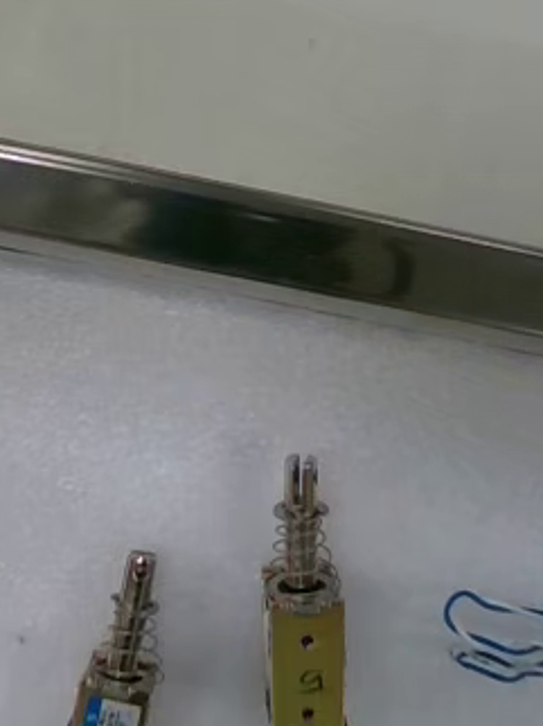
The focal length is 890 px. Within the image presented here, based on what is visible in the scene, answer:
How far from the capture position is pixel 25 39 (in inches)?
5.58

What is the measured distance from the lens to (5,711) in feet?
0.549

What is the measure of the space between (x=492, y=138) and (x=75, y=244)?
2.89 inches

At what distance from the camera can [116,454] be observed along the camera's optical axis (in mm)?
157

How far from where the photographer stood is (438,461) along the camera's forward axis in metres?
0.165

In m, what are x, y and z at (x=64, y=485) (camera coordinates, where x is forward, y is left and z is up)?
(0.157, 0.038, -0.022)

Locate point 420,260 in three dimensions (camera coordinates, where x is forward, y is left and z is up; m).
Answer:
(0.128, -0.020, 0.014)

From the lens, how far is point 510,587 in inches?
6.80

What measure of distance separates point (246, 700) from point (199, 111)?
0.365ft

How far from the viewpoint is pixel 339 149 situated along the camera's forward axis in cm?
15.2

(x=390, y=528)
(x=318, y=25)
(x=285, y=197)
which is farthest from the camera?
(x=390, y=528)

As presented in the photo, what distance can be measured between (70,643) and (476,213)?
108 millimetres

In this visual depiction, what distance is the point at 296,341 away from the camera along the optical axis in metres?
0.156

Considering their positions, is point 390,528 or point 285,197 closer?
point 285,197

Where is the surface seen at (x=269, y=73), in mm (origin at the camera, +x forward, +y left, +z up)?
(148, 1, 46)

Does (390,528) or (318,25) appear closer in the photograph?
(318,25)

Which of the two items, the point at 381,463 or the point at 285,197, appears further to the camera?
the point at 381,463

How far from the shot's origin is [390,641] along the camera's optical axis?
0.173 m

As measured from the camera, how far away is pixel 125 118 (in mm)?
146

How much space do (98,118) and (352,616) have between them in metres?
0.102

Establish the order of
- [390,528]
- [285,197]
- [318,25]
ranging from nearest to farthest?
[285,197] < [318,25] < [390,528]

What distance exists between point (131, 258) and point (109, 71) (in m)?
0.038
